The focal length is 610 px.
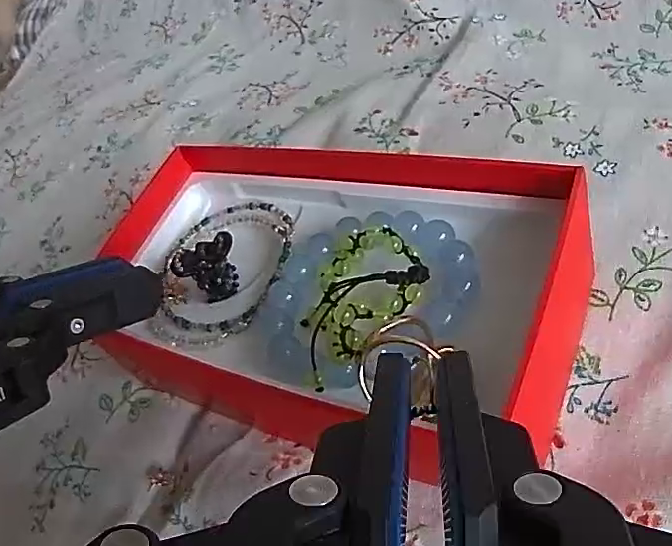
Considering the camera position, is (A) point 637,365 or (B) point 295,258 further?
(B) point 295,258

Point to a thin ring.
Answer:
[399, 346]

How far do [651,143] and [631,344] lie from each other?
97mm

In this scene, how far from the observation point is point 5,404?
0.138 metres

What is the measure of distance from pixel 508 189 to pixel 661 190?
81 mm

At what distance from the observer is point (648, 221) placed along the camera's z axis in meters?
0.215

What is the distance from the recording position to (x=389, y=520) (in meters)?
0.077

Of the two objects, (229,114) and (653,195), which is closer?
(653,195)

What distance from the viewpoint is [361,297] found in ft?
0.608

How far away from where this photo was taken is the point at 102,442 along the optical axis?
25.2 centimetres

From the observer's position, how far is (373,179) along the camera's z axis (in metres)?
0.219

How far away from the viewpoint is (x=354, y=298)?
0.613 ft

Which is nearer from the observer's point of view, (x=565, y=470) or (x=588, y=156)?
(x=565, y=470)

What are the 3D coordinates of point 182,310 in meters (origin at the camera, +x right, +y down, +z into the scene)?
(-0.059, 0.015, 0.232)

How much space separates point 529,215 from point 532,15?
22.1cm

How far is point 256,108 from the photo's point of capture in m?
0.370

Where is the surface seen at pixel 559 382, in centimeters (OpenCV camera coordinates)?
(6.7, 3.5, 17.7)

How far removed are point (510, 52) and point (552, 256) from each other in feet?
0.690
